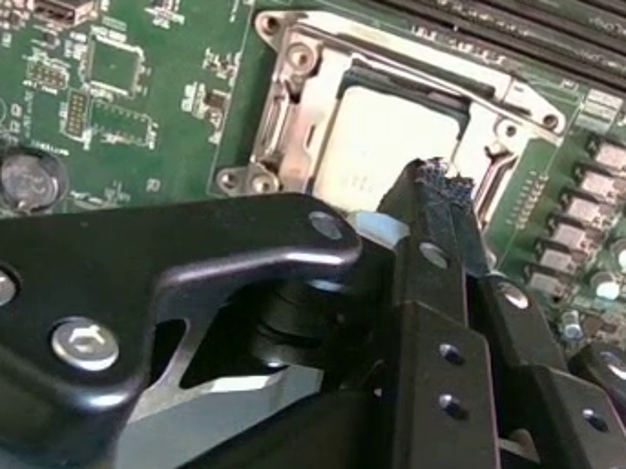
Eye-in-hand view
[request] the surface at <342, 166> further than 500 millimetres from cam
Write 1 for yes and 0 for no.
[reply] 0
[request] depth of the surface at <161, 331>
Give it in mm.
[reply] 98 millimetres
[request] how far between the surface at <35, 406> and the surface at <33, 260>
Give it in mm.
[reply] 19 millimetres
[request] Which sits closer to the camera, the surface at <35, 406> or the surface at <97, 194>, in this frame?
[reply] the surface at <35, 406>
[request] the depth at the surface at <437, 254>? Give it in mm.
[reply] 124 millimetres
[request] Let me know the depth of the surface at <106, 426>. Give it in mm.
[reply] 72 millimetres
[request] Find the depth of the surface at <33, 260>. Give it in mm.
[reply] 82 millimetres
